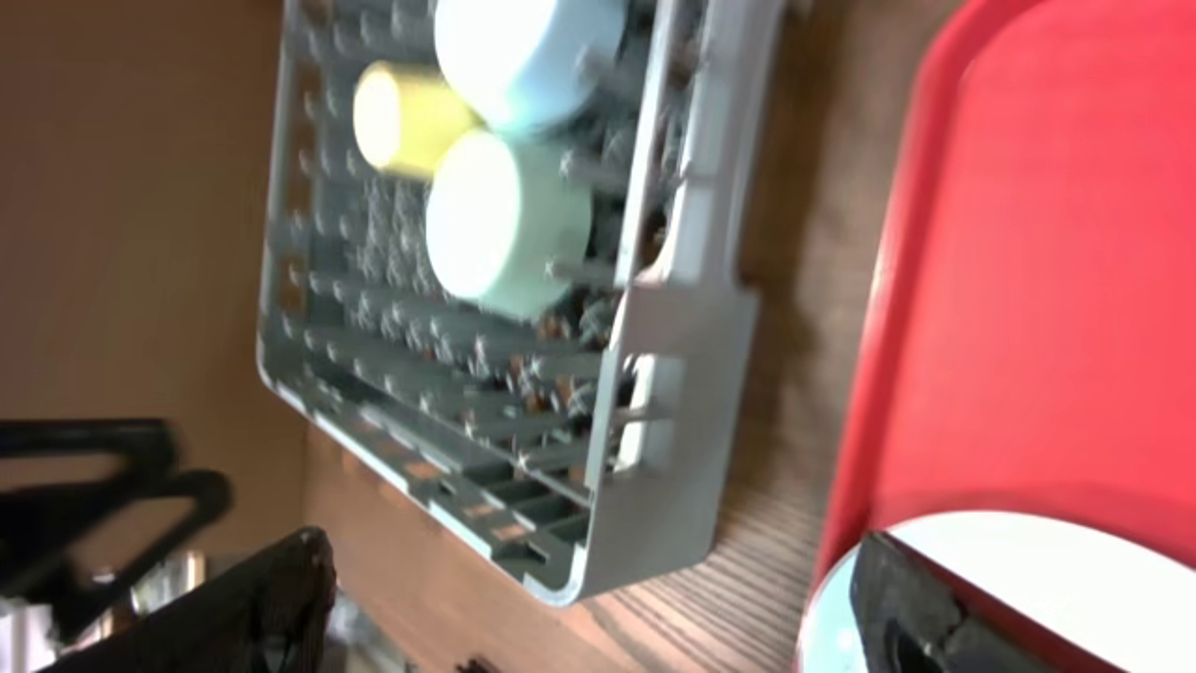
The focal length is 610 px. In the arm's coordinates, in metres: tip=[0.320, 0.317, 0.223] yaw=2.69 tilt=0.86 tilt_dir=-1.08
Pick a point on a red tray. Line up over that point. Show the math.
Red tray: at (1023, 402)
Going straight down, the gripper lands at: (961, 429)
Gap right in the image ≈ 0.023 m
Gap up in the image ≈ 0.013 m
Image right, in the arm's axes = (cos(yaw), sin(yaw)) = (cos(2.69), sin(2.69)) = (-0.900, 0.436)
Image up, in the arm's axes = (-sin(yaw), cos(yaw)) = (-0.436, -0.900)
Move = gap right * image right + gap up * image up = 0.023 * (-0.900, 0.436) + 0.013 * (-0.436, -0.900) = (-0.026, -0.002) m
Target = tip + move = (0.320, 0.317) + (-0.026, -0.002) = (0.294, 0.315) m
Distance to move = sqrt((-0.026)^2 + (-0.002)^2) = 0.026 m
Lined up before the move (within 0.02 m)? 0.026 >= 0.02, so no
